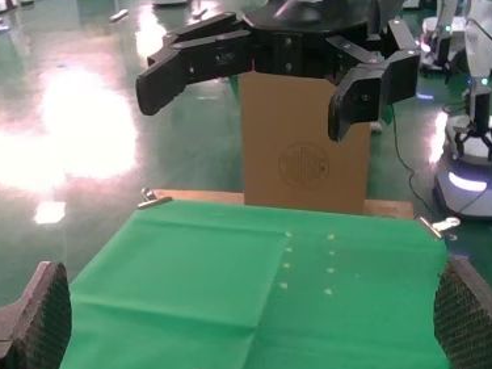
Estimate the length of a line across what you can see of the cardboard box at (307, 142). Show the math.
Real span ≈ 46.4 cm
Edge pixels: (242, 137), (369, 148)
Span in the image = sqrt((369 - 242)^2 + (148 - 137)^2) = 127 px
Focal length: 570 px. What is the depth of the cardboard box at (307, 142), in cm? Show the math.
Depth = focal length * real span / span in the image = 570 * 46.4 / 127 = 208.3 cm
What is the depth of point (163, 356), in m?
0.82
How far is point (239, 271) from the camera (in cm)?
100.3
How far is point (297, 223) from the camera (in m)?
1.15
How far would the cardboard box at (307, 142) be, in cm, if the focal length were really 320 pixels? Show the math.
Depth = focal length * real span / span in the image = 320 * 46.4 / 127 = 116.9 cm
